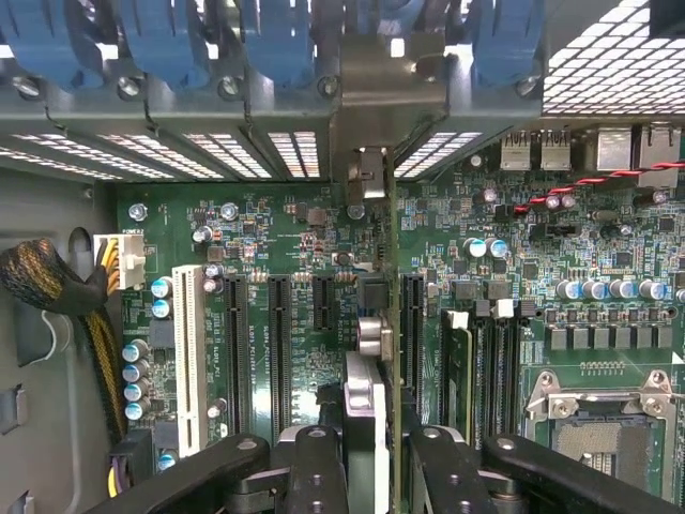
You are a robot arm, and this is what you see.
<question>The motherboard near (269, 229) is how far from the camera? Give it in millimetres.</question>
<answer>Roughly 196 mm.</answer>
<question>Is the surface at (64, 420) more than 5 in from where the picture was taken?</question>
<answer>Yep</answer>
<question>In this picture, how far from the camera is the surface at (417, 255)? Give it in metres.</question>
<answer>Around 0.199 m.</answer>
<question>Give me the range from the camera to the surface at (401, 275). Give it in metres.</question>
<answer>The surface at (401, 275) sits about 0.199 m away.</answer>
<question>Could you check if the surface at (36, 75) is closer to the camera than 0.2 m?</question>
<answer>Yep</answer>
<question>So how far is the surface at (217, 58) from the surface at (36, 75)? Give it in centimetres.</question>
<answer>It comes to 3.6 cm.</answer>
